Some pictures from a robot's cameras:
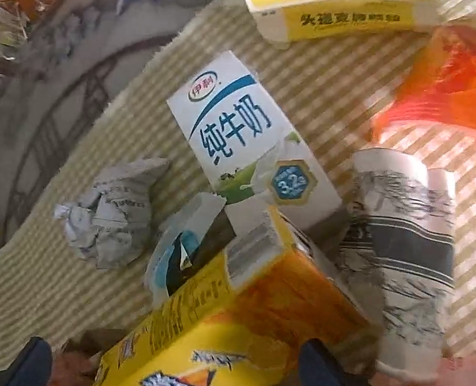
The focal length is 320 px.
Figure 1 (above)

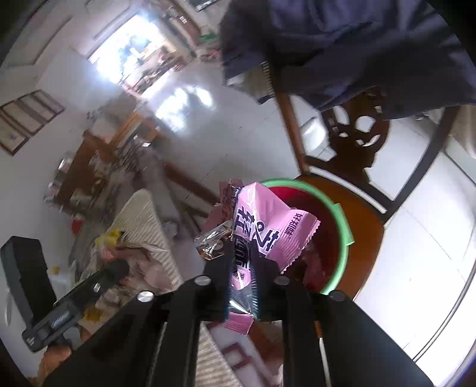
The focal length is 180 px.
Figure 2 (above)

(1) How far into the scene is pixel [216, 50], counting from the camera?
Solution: 86 inches
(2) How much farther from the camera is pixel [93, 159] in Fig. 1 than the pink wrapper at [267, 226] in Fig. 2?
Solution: 5 inches
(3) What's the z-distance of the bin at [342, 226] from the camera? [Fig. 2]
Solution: 10 inches
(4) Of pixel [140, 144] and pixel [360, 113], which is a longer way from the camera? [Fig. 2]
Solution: pixel [140, 144]
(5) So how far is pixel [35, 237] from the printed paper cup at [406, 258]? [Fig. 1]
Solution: 13 inches
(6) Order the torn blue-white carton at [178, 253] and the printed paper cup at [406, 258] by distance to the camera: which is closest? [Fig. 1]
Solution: the printed paper cup
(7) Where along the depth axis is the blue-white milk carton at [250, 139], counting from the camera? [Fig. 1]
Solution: 6 inches
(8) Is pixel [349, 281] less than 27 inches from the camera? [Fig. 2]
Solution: yes
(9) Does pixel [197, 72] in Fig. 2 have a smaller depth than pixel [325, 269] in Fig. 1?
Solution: no
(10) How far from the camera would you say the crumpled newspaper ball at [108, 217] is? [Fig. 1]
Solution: 7 inches
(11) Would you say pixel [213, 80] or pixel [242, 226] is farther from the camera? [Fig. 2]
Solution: pixel [213, 80]
